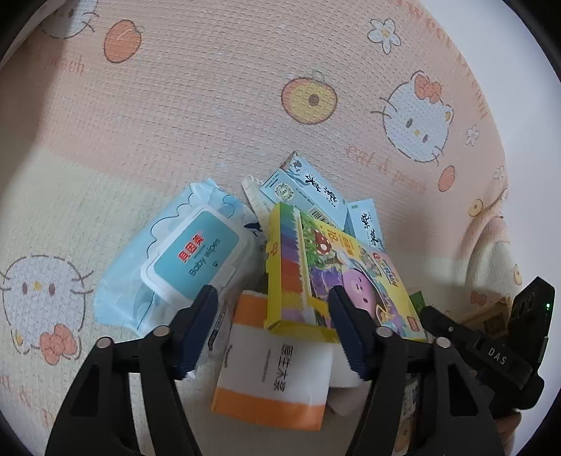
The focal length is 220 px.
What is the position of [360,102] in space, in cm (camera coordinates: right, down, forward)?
(11.3, -18.1, 24.3)

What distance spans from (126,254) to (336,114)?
28.8 cm

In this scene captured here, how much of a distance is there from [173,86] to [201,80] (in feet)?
0.109

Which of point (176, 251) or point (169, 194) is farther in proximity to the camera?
point (169, 194)

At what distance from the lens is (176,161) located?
0.234 m

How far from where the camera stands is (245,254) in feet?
0.713

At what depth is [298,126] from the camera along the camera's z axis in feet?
0.812

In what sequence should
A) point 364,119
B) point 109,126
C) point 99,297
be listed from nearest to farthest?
point 99,297, point 109,126, point 364,119

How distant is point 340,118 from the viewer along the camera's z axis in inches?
9.88

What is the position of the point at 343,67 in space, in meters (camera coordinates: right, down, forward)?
(0.082, -0.210, 0.204)

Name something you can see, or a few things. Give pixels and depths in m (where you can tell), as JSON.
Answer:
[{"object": "pink cartoon mat", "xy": [210, 115], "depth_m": 0.215}, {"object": "yellow crayon box", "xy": [323, 266]}, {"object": "blue baby wipes pack", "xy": [189, 252], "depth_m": 0.186}, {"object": "orange-and-white pack", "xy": [280, 372]}]

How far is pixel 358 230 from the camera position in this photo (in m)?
0.299

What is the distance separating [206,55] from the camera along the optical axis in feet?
0.545

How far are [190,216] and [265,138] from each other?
13.0 cm

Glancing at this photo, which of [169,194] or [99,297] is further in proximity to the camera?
[169,194]

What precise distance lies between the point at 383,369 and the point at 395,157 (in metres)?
0.339

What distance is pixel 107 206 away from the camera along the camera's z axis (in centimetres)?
20.7

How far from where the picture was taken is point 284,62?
192 mm
